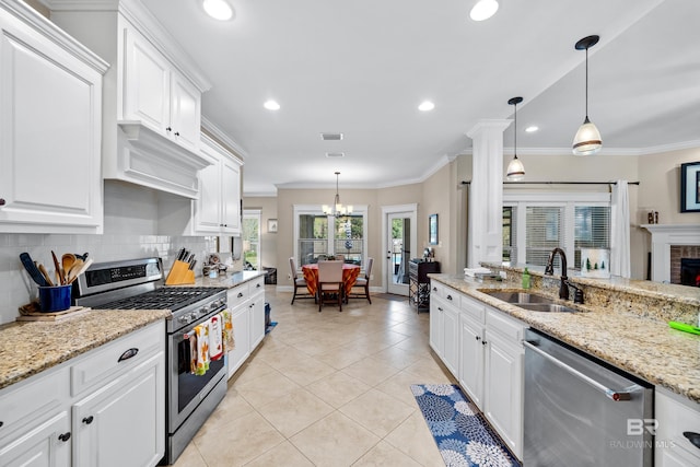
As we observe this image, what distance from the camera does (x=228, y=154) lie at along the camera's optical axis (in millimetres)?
3047

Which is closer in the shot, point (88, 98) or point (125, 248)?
point (88, 98)

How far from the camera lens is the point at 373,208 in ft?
22.4

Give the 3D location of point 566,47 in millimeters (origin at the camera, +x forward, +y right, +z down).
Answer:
(1889, 1521, -1309)

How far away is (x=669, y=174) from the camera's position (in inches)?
161

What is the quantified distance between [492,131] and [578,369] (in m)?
2.76

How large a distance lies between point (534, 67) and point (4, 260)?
352 centimetres

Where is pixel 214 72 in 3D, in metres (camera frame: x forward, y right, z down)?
(2.18, -1.10, -1.30)

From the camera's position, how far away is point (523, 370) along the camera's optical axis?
148cm

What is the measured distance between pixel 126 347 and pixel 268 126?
107 inches

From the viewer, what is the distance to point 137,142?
157 centimetres

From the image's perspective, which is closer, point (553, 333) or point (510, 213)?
point (553, 333)

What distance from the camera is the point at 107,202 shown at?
187 centimetres

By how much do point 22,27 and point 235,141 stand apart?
109 inches

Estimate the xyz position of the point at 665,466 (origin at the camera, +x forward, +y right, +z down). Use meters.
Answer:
(0.83, 0.98, 0.72)

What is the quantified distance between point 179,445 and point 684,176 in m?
6.74

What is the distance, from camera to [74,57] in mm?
1297

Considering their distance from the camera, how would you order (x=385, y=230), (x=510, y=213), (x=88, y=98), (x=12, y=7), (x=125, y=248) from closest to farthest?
(x=12, y=7) < (x=88, y=98) < (x=125, y=248) < (x=510, y=213) < (x=385, y=230)

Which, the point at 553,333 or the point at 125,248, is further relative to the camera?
the point at 125,248

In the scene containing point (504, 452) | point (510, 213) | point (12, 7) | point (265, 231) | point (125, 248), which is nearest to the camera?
point (12, 7)

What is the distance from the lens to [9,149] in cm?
105

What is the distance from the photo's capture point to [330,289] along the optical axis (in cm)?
500

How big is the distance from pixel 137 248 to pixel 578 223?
5.78 metres
